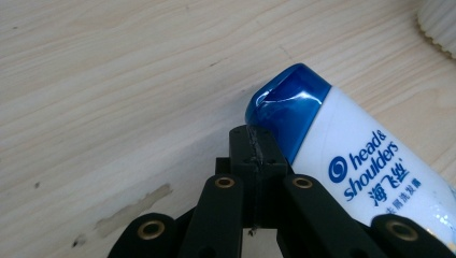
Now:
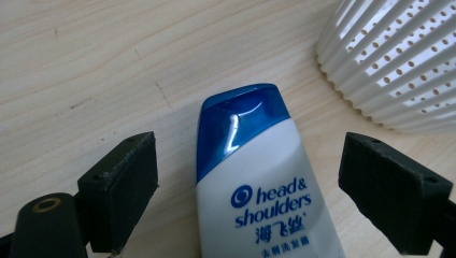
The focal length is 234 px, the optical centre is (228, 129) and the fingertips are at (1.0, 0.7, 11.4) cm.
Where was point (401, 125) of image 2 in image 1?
out of view
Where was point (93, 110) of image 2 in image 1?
[229, 67]
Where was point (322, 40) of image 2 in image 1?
[424, 9]
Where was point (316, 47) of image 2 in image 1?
[418, 17]
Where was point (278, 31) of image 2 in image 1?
[376, 6]
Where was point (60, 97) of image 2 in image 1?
[200, 57]
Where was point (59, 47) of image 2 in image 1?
[192, 19]
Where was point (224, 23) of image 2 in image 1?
[328, 0]
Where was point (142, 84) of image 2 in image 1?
[269, 47]
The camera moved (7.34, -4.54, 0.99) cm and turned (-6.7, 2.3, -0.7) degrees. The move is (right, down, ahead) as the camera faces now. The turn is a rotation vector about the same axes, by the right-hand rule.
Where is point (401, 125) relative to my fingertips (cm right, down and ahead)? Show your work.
In image 1: out of view, so can't triangulate
Depth by eye ≈ 13.1 cm
Right of the camera = (x - centre x) · depth / focal length = (401 - 228) · 13.1 / 234 = 9.7 cm
Down from the camera = (y - centre y) · depth / focal length = (125 - 129) · 13.1 / 234 = -0.2 cm
Offset = (right, down, depth) - fingertips = (9.7, -0.2, 13.1) - (1.0, 0.7, 11.4) = (8.7, -0.9, 1.7) cm
Is that point where the fingertips would close? no
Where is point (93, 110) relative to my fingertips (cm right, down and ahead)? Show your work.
In image 1: (229, 67)
Lens distortion: small
Without the rotation = (229, 67) rotated by (6.7, -2.3, 0.7) degrees = (220, 37)
Disparity in x = 220 - 93 = 127 px
Pixels from centre = 220 - 228 = -8 px
Depth = (focal length · move right - pixels from centre · move ahead) / disparity = (234 · 7.34 - (-8) · 0.99) / 127 = (1717.56 - (-7.92)) / 127 = 1725.48 / 127 = 13.6 cm
Right of the camera = (x - centre x) · depth / focal length = (93 - 228) · 13.6 / 234 = -7.8 cm
Down from the camera = (y - centre y) · depth / focal length = (110 - 129) · 13.6 / 234 = -1.1 cm
Offset = (right, down, depth) - fingertips = (-7.8, -1.1, 13.6) - (1.0, 0.7, 11.4) = (-8.8, -1.8, 2.2) cm
Is that point where the fingertips would close? no
